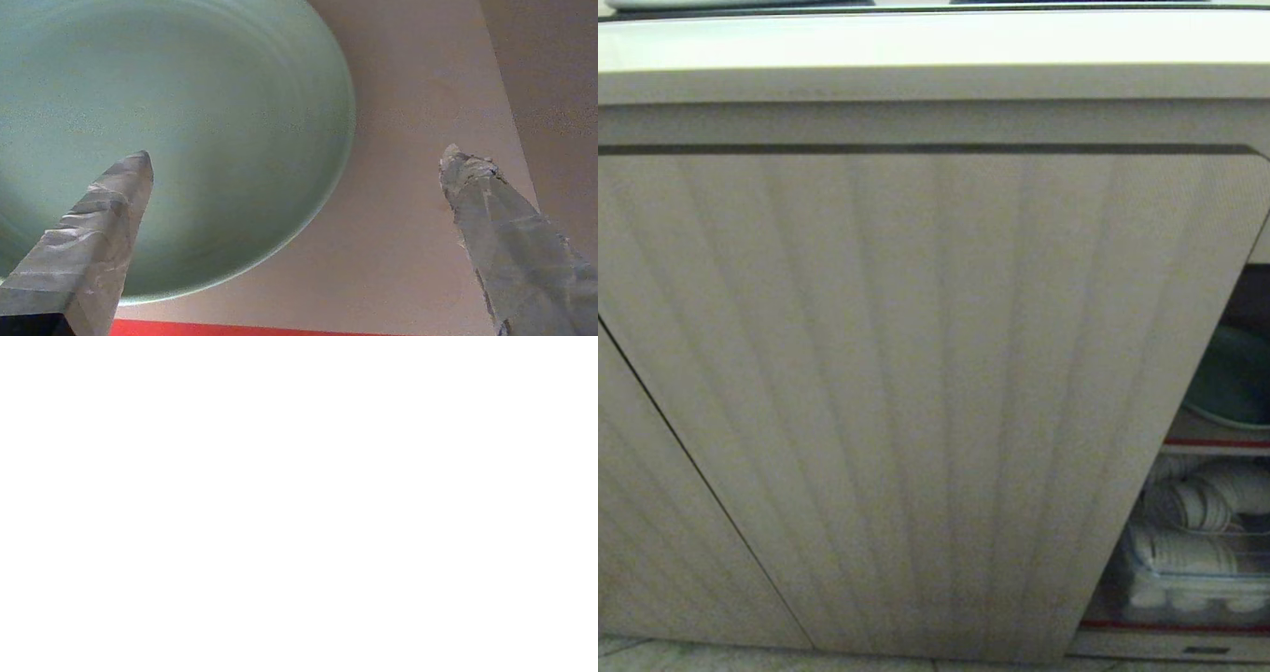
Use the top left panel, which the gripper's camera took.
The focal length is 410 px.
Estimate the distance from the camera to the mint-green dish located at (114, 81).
Approximately 20.9 centimetres

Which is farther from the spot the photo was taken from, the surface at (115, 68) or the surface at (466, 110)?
The surface at (466, 110)

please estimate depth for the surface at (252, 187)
Approximately 19.6 centimetres

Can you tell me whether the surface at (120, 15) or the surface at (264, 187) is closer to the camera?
The surface at (264, 187)

